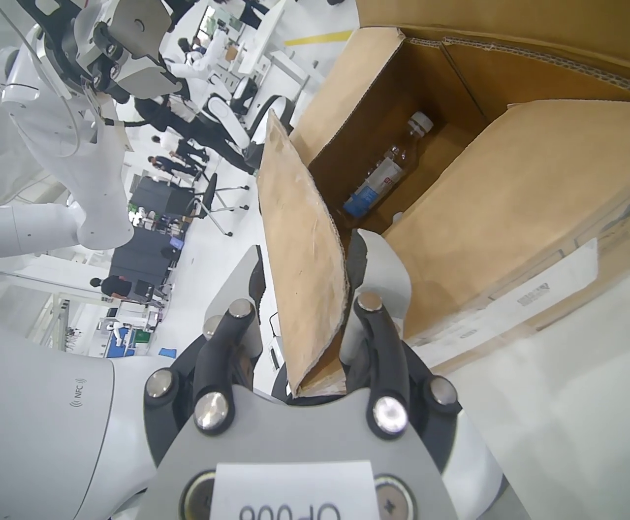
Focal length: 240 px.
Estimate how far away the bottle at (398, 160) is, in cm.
29.5
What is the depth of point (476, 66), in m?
0.147
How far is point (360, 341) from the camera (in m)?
0.082
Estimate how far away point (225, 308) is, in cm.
8.9
